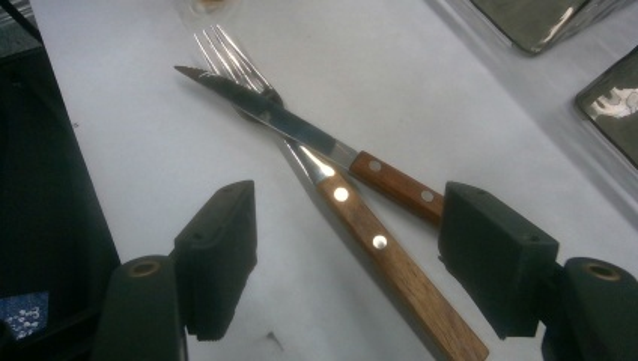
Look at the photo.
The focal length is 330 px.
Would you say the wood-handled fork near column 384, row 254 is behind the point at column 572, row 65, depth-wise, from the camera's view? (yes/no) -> no
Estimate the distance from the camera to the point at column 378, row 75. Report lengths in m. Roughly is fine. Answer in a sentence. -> I'd say 0.19 m.
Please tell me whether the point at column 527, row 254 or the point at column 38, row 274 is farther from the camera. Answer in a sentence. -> The point at column 38, row 274 lies farther out.
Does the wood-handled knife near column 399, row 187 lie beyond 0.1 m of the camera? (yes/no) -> yes
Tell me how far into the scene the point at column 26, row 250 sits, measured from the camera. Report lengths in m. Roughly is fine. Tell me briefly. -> 0.17 m from the camera.
